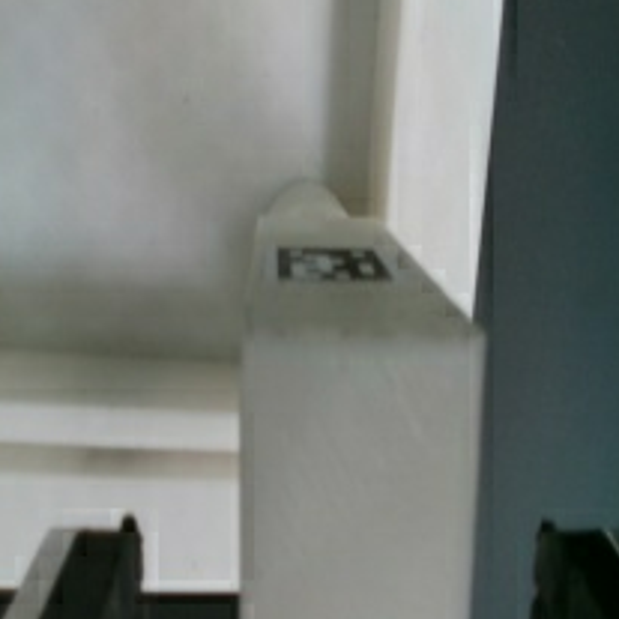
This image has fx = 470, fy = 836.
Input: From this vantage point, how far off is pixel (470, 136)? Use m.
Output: about 0.127 metres
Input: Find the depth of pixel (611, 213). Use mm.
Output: about 167 millimetres
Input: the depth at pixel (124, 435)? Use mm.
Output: about 131 millimetres
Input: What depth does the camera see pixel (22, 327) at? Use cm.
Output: about 14.8 centimetres
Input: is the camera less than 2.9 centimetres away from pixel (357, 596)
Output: nope
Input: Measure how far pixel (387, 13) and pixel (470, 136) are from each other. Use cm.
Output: about 3.0 centimetres
